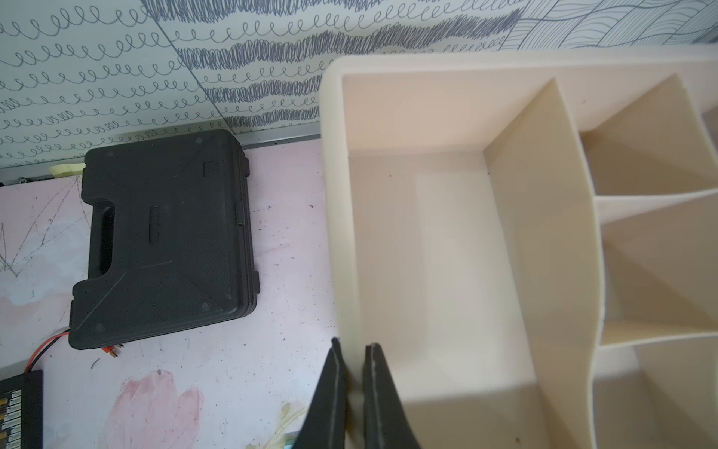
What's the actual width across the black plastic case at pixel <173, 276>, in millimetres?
197 mm, roughly.
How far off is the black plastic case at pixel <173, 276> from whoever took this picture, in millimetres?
That's 285 mm.
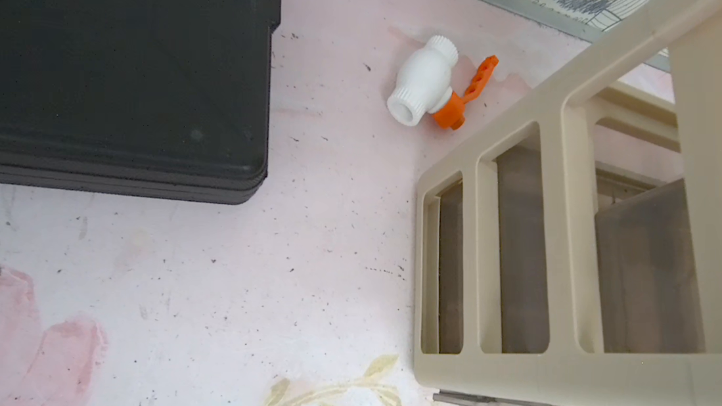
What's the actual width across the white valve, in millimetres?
46 mm, roughly.
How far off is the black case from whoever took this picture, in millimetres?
That's 218 mm.
